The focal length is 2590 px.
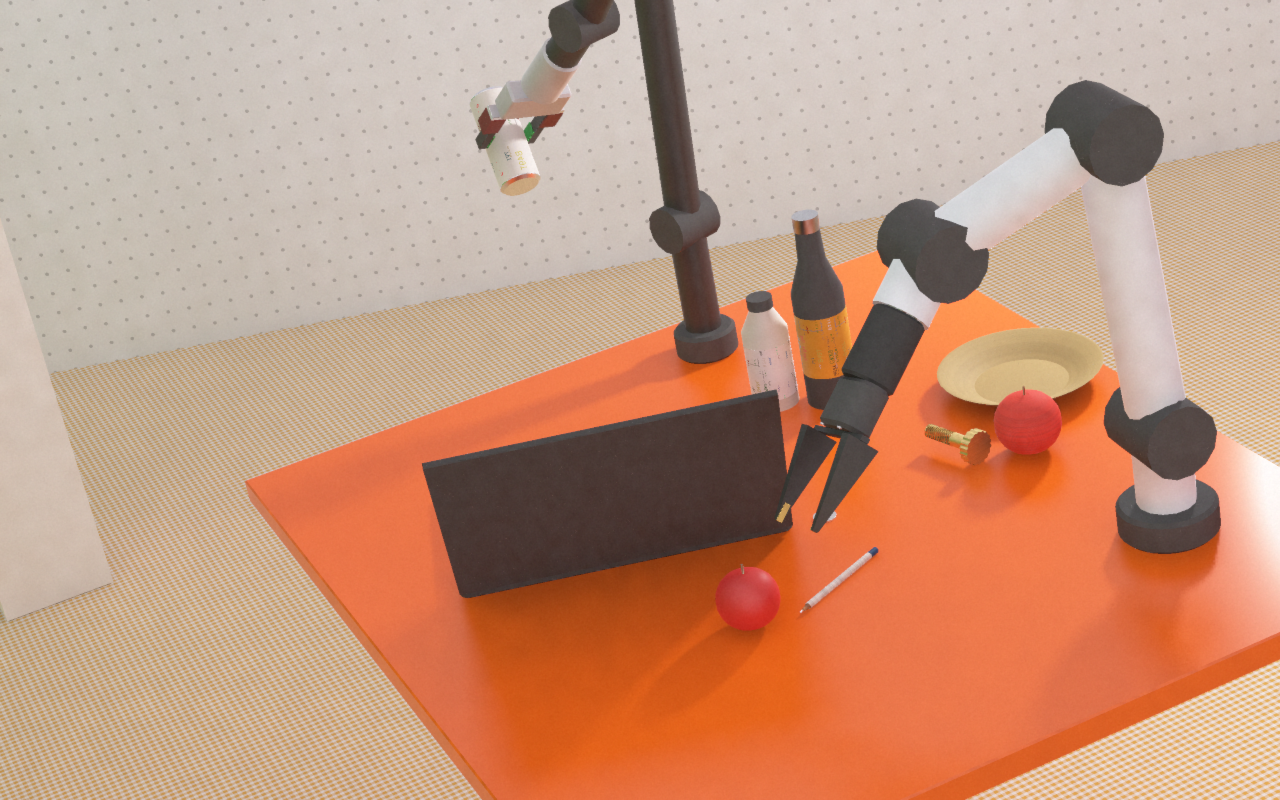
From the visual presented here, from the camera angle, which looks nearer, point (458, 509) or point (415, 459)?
point (458, 509)

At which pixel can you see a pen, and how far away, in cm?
(840, 579), 261.7 cm

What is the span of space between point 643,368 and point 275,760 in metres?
1.214

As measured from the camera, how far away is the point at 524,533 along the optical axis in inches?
104.59

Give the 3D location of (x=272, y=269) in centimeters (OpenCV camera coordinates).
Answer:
(-77.2, -27.4, 543.8)

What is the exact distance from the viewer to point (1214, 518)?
8.407ft

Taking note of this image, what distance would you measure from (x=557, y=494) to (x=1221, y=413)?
7.071ft

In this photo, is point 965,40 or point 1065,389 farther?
point 965,40

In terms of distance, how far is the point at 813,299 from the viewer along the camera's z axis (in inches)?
114.03

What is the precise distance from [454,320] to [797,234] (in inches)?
101.01

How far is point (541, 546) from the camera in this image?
105.45 inches

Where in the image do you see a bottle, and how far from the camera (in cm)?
(818, 312), 290.2 cm

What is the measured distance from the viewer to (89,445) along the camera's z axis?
5.157 metres

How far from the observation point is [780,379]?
116.50 inches

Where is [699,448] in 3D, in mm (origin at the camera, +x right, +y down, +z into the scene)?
(60, 49, 2599)

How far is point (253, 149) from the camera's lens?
531.8 cm

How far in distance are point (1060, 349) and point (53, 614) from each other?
88.52 inches

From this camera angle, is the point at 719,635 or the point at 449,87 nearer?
the point at 719,635

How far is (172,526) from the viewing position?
4.786m
